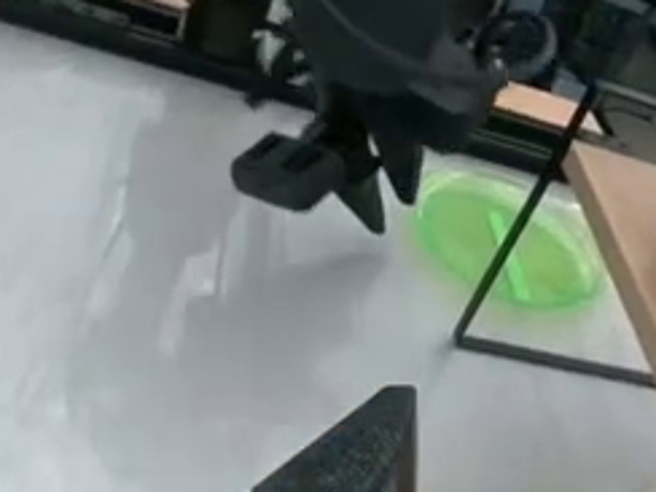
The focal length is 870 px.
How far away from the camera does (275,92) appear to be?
64.7 cm

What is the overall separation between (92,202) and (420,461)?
0.227 meters

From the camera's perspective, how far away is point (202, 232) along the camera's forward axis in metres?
0.507

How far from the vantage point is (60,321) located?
1.395 feet

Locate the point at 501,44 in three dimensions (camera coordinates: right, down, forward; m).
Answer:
(0.087, -0.101, 0.429)

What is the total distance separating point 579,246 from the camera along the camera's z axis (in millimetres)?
621

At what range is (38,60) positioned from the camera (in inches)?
23.18

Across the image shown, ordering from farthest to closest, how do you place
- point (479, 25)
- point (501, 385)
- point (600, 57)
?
point (600, 57) > point (501, 385) > point (479, 25)

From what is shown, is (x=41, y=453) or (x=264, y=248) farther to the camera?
(x=264, y=248)

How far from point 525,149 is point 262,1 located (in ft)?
0.782

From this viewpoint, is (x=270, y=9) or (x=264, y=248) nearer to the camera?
(x=264, y=248)

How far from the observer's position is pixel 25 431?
0.373 meters

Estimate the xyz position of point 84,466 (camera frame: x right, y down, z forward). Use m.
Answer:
(-0.098, 0.090, 0.369)

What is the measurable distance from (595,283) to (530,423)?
16.1cm

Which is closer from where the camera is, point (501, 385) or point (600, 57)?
point (501, 385)

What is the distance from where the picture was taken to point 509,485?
429 mm

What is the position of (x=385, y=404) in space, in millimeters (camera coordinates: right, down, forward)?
(7, 18, 99)

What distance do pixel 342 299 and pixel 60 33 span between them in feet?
0.924

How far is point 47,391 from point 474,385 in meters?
0.219

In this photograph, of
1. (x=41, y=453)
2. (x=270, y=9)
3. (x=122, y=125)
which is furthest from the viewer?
(x=270, y=9)

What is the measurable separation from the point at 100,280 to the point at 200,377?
75 millimetres

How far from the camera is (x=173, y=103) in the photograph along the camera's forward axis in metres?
0.601

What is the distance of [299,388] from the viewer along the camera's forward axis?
17.22 inches
